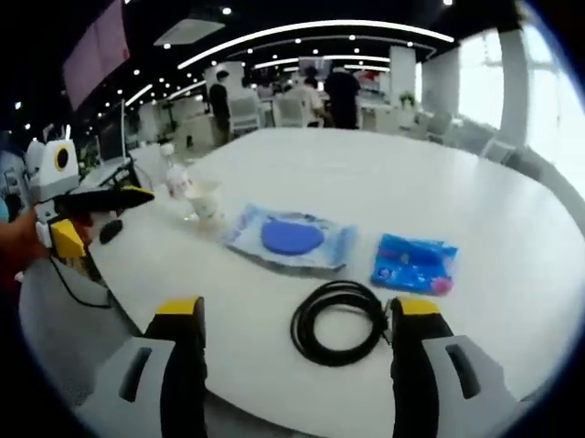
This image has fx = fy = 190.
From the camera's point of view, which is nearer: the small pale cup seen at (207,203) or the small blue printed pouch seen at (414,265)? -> the small blue printed pouch
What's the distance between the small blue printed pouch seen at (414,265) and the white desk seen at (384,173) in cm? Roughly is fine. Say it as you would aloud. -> thirty-five centimetres
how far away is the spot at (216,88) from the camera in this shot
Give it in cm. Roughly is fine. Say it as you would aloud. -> two hundred sixty-nine centimetres
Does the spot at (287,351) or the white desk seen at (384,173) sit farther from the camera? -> the white desk seen at (384,173)
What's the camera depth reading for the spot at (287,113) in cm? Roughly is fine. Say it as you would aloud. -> two hundred sixty-one centimetres
